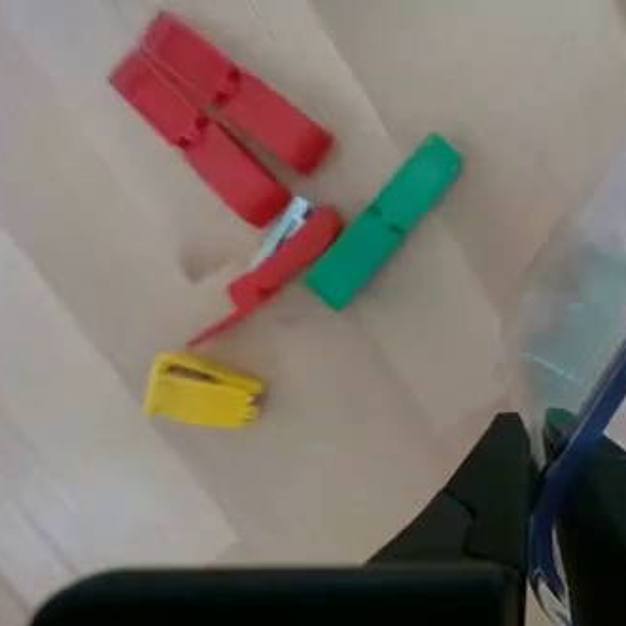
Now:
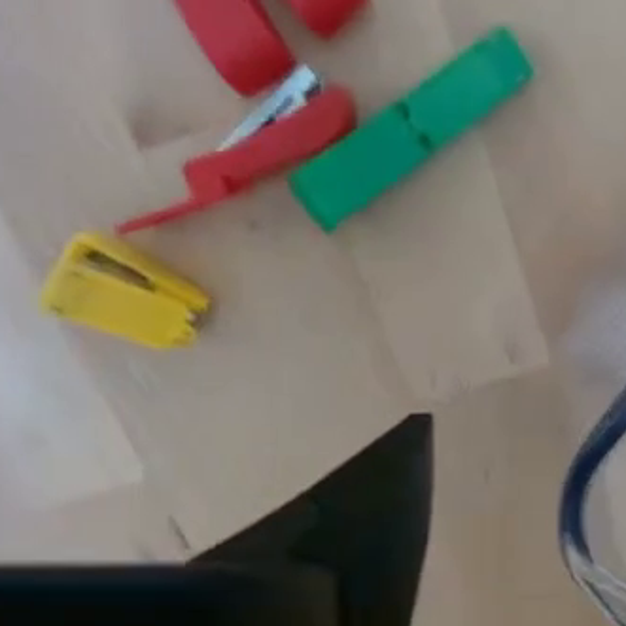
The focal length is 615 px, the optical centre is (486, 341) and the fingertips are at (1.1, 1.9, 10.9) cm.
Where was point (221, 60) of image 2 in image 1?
[238, 206]
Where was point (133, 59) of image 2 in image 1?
[177, 221]
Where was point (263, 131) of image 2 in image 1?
[278, 249]
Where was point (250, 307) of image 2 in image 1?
[296, 383]
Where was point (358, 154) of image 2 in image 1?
[350, 249]
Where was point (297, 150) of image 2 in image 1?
[306, 257]
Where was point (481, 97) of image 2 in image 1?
[429, 187]
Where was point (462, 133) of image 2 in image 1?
[422, 217]
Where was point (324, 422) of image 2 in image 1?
[370, 463]
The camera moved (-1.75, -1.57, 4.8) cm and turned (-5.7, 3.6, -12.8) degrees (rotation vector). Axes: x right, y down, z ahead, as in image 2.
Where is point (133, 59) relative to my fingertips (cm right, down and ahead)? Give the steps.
Same point in image 1: (177, 221)
Lens distortion: small
Corrected for the turn = (177, 221) rotated by (5.7, -3.6, 12.8) degrees = (161, 76)
Shift in x = 161 - 133 = 28 px
Pixels from centre = 161 - 486 = -325 px
Depth = (focal length * move right - pixels from centre * move ahead) / shift = (615 * (-1.75) - (-325) * 4.8) / 28 = (-1076.25 - (-1560)) / 28 = 483.75 / 28 = 17.3 cm
Right of the camera = (x - centre x) * depth / focal length = (133 - 486) * 17.3 / 615 = -9.9 cm
Down from the camera = (y - centre y) * depth / focal length = (59 - 341) * 17.3 / 615 = -7.9 cm
Offset = (right, down, depth) - fingertips = (-9.9, -7.9, 17.3) - (1.1, 1.9, 10.9) = (-11.0, -9.8, 6.4) cm
If I closed now, would that point be between the fingertips? no
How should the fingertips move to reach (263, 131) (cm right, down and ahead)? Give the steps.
Same point in image 1: (278, 249)
Lens distortion: small
Corrected for the turn = (278, 249) rotated by (5.7, -3.6, 12.8) degrees = (263, 132)
Shift in y = 132 - 131 = 1 px, too small to triangulate
Estimated depth: about 15.9 cm
Right of the camera = (x - centre x) * depth / focal length = (263 - 486) * 15.9 / 615 = -5.8 cm
Down from the camera = (y - centre y) * depth / focal length = (131 - 341) * 15.9 / 615 = -5.4 cm
Offset = (right, down, depth) - fingertips = (-5.8, -5.4, 15.9) - (1.1, 1.9, 10.9) = (-6.9, -7.3, 5.0) cm
If I closed now, would that point be between the fingertips? no
